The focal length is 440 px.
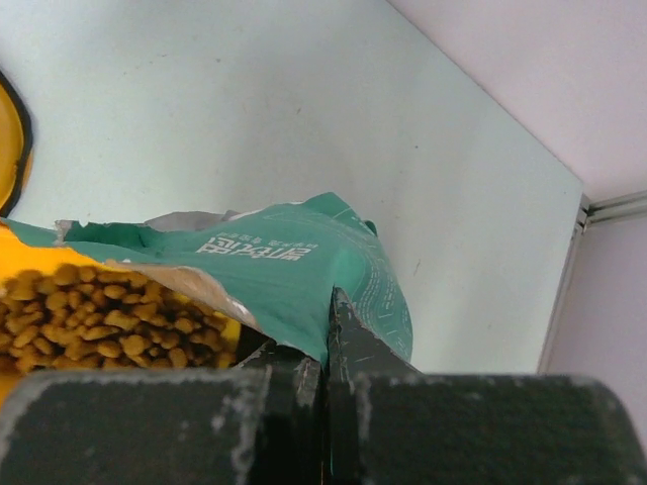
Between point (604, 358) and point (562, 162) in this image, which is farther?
point (562, 162)

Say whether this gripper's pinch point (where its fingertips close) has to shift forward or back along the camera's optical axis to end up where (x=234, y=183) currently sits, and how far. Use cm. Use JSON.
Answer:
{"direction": "forward", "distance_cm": 31.8}

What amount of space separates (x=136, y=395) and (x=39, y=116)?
45.5 cm

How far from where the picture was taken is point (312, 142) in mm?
518

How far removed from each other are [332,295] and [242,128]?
15.34 inches

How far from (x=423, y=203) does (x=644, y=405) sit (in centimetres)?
38.4

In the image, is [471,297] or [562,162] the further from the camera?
[562,162]

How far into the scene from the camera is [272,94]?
1.658 feet

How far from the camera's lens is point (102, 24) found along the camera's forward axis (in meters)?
0.434

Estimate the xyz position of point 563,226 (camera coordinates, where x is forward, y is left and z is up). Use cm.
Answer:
(69.7, -39.0, 2.5)

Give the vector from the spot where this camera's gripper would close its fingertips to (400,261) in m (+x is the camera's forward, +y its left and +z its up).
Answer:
(0.396, -0.096, -0.006)

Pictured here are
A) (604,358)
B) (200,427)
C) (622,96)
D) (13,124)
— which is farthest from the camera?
(604,358)

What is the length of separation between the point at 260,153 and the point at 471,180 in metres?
0.315

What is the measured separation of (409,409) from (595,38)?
65.8cm

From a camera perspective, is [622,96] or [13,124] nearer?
[13,124]

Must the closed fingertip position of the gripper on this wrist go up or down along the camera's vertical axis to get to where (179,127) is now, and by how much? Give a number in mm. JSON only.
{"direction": "up", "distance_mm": 137}

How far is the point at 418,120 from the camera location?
59.6 centimetres

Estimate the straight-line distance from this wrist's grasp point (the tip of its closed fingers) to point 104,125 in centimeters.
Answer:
36.7

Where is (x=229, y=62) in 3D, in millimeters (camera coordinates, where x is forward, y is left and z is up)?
(488, 105, 203)

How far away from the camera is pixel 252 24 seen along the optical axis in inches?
20.02

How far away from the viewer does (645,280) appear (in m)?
0.637

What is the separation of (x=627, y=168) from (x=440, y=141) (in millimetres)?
323

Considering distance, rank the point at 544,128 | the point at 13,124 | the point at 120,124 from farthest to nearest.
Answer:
the point at 544,128 → the point at 120,124 → the point at 13,124

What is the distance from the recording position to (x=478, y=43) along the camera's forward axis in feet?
2.000

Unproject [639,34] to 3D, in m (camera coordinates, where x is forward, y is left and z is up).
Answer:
(0.508, -0.376, 0.247)

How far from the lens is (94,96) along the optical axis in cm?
42.0

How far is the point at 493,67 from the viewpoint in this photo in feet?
2.066
